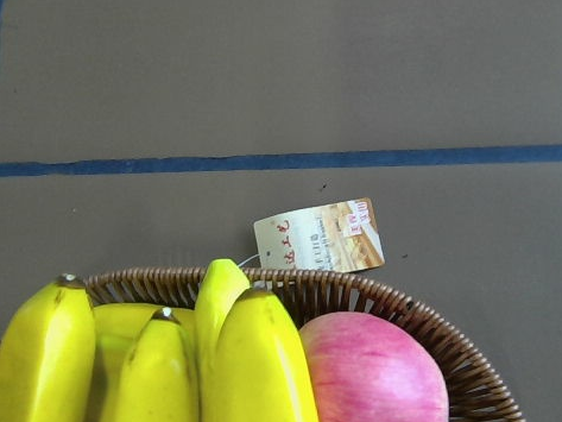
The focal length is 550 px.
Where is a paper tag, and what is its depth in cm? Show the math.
Position in the image: (330, 237)
Opposite edges: (259, 252), (377, 231)
Apparent size = sqrt((377 - 259)^2 + (252 - 231)^2) = 120 px
Physical size: about 7.2 cm
Distance = focal length * physical size / apparent size = 550 * 7.2 / 120 = 33.0 cm
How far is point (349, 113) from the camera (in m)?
0.341
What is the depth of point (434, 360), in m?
0.279
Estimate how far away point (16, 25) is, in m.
0.393
